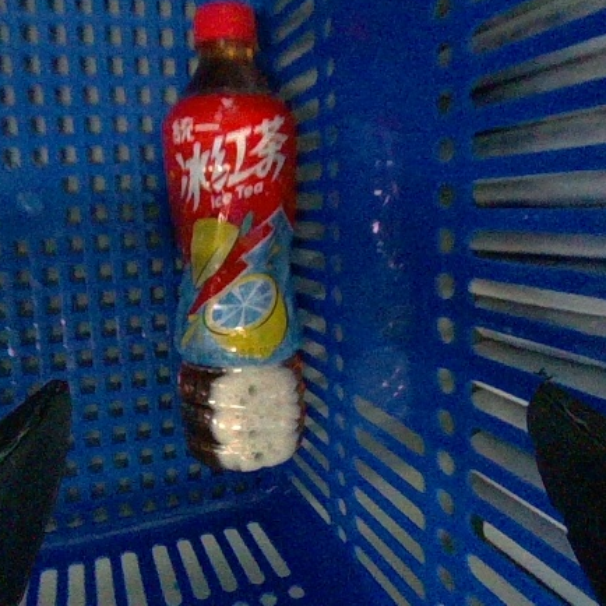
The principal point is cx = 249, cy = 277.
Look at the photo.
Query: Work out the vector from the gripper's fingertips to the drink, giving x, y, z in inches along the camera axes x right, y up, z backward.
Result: (-0.7, 3.4, -5.6)
